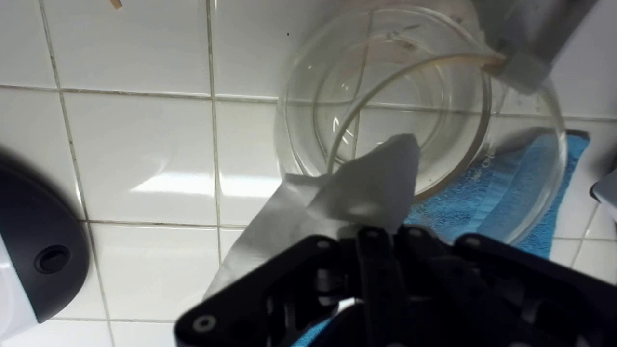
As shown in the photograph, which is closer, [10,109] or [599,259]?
[10,109]

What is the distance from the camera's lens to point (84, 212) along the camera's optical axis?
305mm

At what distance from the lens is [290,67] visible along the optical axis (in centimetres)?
26.1

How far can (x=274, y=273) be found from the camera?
0.104 meters

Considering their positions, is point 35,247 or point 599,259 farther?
point 599,259

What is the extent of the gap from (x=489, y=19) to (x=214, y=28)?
0.638 ft

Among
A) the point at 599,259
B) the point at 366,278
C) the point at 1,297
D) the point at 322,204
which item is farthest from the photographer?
the point at 599,259

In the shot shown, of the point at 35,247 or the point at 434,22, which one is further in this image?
the point at 35,247

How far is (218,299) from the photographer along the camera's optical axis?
9.4cm

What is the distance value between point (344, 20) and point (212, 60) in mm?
99

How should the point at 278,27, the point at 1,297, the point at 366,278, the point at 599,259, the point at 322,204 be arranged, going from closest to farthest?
the point at 366,278, the point at 322,204, the point at 278,27, the point at 1,297, the point at 599,259

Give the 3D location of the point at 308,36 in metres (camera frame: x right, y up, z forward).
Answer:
(-0.002, 0.100, 0.253)

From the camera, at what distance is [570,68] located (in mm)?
267

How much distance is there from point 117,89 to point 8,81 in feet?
0.255

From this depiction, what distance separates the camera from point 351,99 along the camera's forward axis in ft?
0.888

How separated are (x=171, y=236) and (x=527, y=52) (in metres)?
0.324

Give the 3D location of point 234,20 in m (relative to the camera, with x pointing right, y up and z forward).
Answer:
(-0.054, 0.109, 0.248)

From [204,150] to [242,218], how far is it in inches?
2.69

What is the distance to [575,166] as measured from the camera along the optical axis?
29.7cm

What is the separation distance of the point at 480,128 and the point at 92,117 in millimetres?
304

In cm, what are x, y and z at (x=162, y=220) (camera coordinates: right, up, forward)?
(-13.1, -3.9, 31.0)

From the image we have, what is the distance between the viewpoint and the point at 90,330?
35.9 cm

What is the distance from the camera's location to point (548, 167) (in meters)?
0.289
